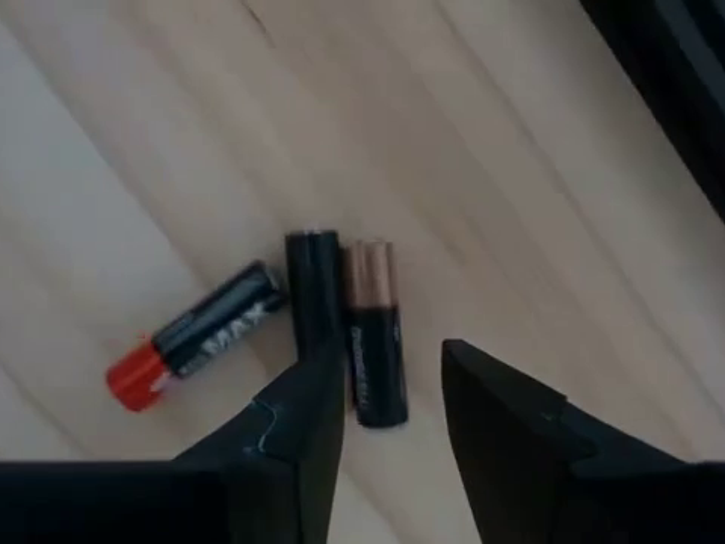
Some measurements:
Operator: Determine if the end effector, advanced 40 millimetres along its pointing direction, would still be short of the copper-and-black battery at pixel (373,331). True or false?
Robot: False
